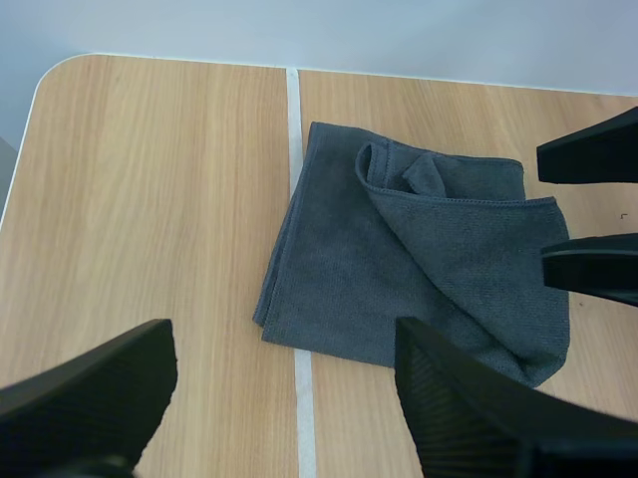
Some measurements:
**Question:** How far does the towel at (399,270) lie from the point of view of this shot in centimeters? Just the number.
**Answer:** 30.9

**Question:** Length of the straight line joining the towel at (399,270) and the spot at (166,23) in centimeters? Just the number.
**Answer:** 28.0

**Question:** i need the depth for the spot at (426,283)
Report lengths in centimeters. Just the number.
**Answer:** 30.7

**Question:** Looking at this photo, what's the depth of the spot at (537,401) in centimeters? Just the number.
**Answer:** 6.5

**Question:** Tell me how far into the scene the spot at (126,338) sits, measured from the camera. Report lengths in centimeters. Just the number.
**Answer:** 9.7

